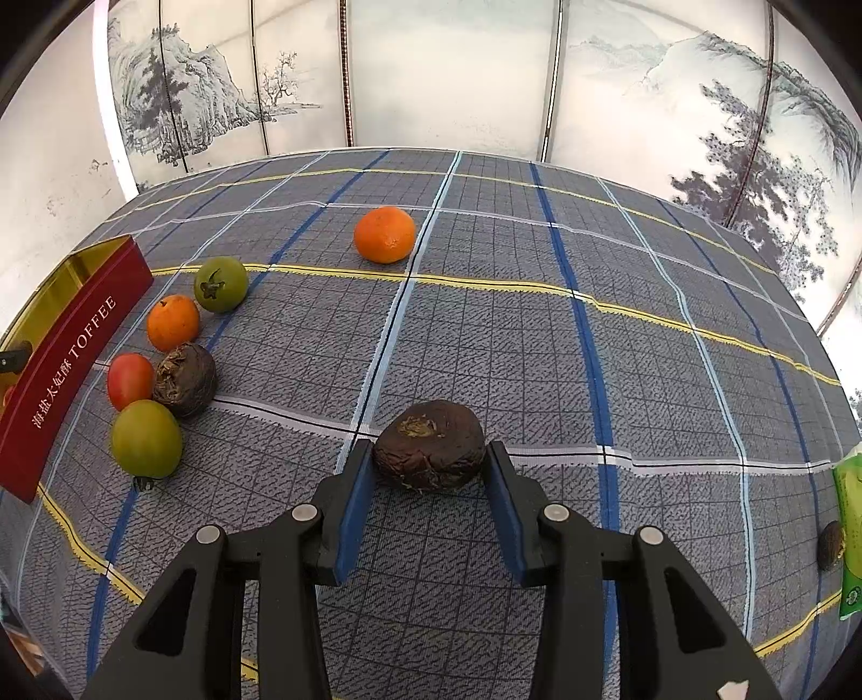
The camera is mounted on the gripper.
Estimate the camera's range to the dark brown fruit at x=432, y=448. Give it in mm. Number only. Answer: 104
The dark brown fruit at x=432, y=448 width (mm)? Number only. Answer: 37
